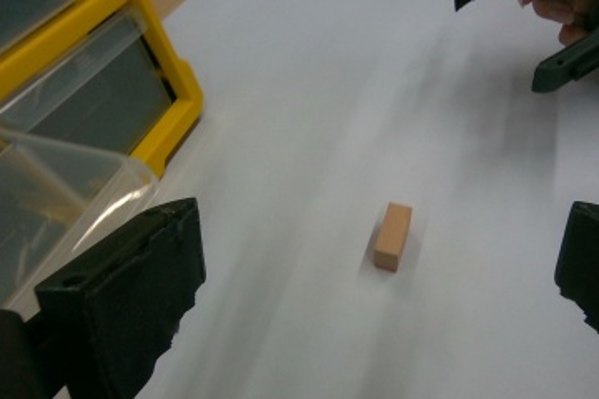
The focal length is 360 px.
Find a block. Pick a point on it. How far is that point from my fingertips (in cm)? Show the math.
Where the fingertips would meet: at (376, 223), depth ≈ 11.4 cm
Block: at (393, 235), depth ≈ 21.7 cm
Forward = object depth - fingertip depth = 21.7 - 11.4 = 10.3 cm
Right of the fingertips ≈ 1.9 cm
Down from the fingertips ≈ 1.4 cm
Distance = sqrt(forward^2 + right^2 + down^2) = sqrt(10.3^2 + 1.9^2 + 1.4^2) = 10.6 cm
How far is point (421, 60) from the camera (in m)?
0.351
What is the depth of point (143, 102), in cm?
27.2
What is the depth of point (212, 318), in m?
0.220
